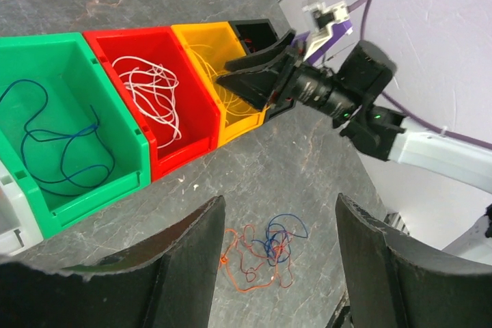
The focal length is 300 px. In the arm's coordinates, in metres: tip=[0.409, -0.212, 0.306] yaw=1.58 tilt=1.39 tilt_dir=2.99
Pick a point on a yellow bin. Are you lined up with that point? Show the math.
Yellow bin: at (208, 39)
Where the gripper would land if it went straight down: (120, 263)
Offset right in the image: about 0.039 m
Offset up in the image: about 0.355 m
Image right, in the arm's axes = (cos(yaw), sin(yaw)) = (cos(1.58), sin(1.58)) = (-0.009, 1.000)
Image up, in the arm's axes = (-sin(yaw), cos(yaw)) = (-1.000, -0.009)
Move = offset right * image right + offset up * image up = 0.039 * (-0.009, 1.000) + 0.355 * (-1.000, -0.009) = (-0.355, 0.036) m
Target = tip + move = (0.409, -0.212) + (-0.355, 0.036) = (0.054, -0.176) m
Distance to move = sqrt((-0.355)^2 + 0.036^2) = 0.357 m
Lined up (within 0.02 m)? 0.357 >= 0.02, so no
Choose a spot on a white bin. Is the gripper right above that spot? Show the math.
White bin: at (14, 230)
Where the gripper would land if it went straight down: (120, 263)
Offset right in the image: about -0.103 m
Offset up in the image: about 0.014 m
Image right, in the arm's axes = (cos(yaw), sin(yaw)) = (cos(1.58), sin(1.58)) = (-0.009, 1.000)
Image up, in the arm's axes = (-sin(yaw), cos(yaw)) = (-1.000, -0.009)
Move = offset right * image right + offset up * image up = -0.103 * (-0.009, 1.000) + 0.014 * (-1.000, -0.009) = (-0.013, -0.103) m
Target = tip + move = (0.409, -0.212) + (-0.013, -0.103) = (0.396, -0.315) m
Distance to move = sqrt((-0.013)^2 + (-0.103)^2) = 0.104 m
Lined up (within 0.02 m)? 0.104 >= 0.02, so no
